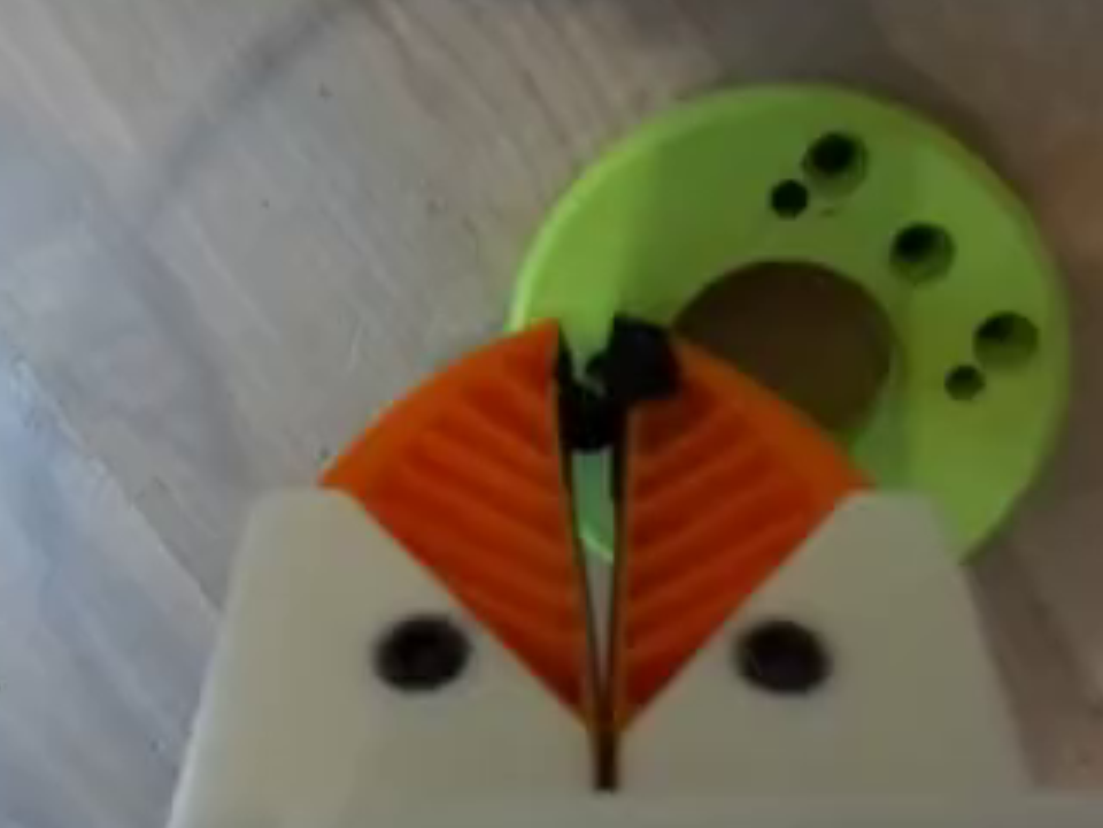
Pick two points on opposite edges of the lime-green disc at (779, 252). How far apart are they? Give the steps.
Actual size ≈ 8.8 cm
Edges: (596, 161), (1068, 397)
Apparent size = √((1068 − 596)² + (397 − 161)²) = 528 px
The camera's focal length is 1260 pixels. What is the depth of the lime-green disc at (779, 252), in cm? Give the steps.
Depth = focal length × actual size / apparent size = 1260 × 8.8 / 528 = 21.0 cm
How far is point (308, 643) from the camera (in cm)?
12.4
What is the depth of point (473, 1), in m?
0.211
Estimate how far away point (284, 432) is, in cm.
23.2
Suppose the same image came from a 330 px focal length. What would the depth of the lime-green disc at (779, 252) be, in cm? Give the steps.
Depth = focal length × actual size / apparent size = 330 × 8.8 / 528 = 5.5 cm
